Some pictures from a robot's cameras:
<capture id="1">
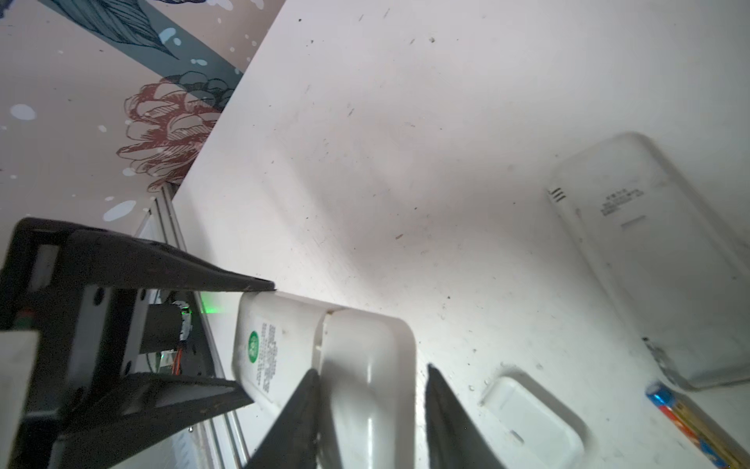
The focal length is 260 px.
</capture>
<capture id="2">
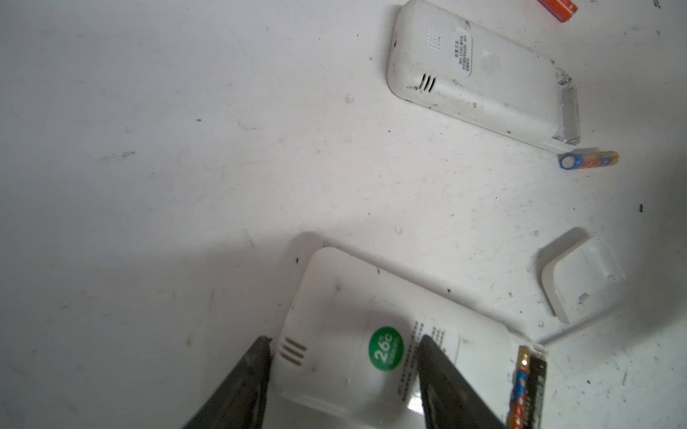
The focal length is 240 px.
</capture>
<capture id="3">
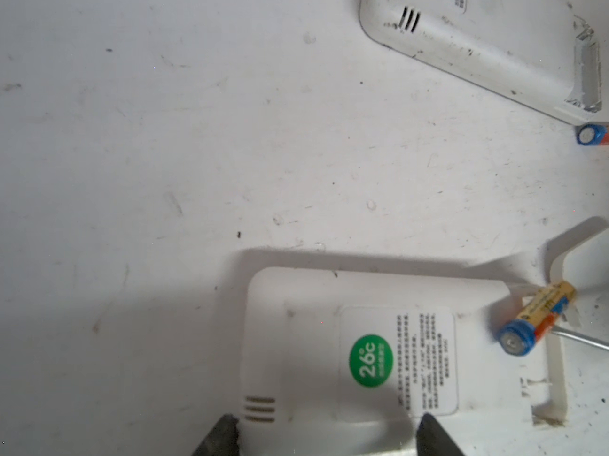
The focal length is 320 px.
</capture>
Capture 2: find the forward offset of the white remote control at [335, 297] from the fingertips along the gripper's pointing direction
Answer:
That'd be 0.008 metres.
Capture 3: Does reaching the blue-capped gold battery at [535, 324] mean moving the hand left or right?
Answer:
right
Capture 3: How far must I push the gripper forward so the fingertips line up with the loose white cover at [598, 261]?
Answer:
The loose white cover at [598, 261] is 0.071 metres ahead.
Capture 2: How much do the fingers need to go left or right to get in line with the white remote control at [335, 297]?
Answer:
About 0.002 metres left.
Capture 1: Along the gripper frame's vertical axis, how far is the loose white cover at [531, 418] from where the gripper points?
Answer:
Jog 0.091 metres down.
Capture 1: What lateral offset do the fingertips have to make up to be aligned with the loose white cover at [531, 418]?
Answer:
Best guess: 0.104 metres right.
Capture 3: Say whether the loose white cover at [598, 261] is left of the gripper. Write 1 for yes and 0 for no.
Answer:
0
